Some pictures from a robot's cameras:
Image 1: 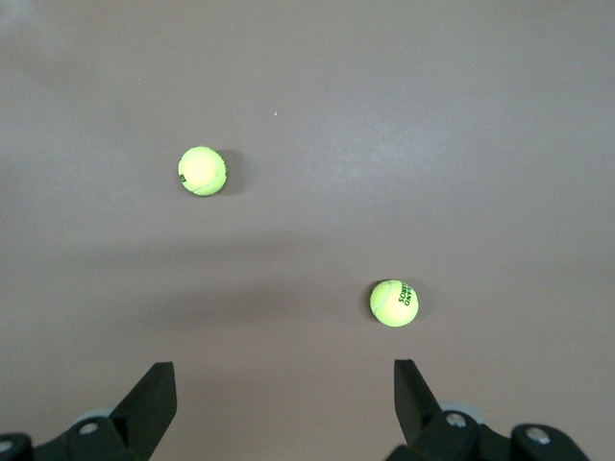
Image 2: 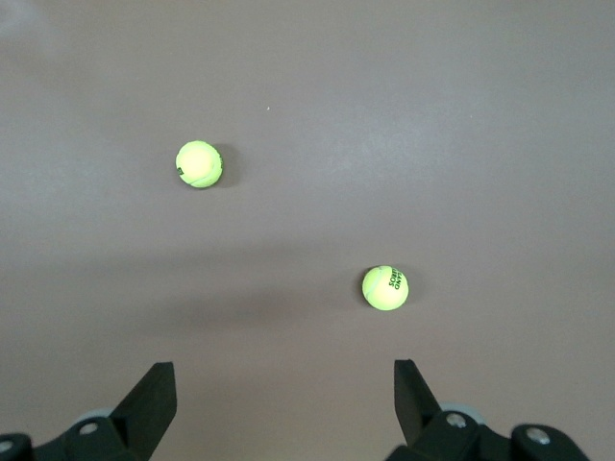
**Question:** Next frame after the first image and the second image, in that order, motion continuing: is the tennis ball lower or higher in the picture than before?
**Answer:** Lower

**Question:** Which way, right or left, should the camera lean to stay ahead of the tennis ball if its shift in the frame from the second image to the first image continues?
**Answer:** Left

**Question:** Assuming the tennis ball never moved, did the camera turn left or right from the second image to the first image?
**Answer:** Right

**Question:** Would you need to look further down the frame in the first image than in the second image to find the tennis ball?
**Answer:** No

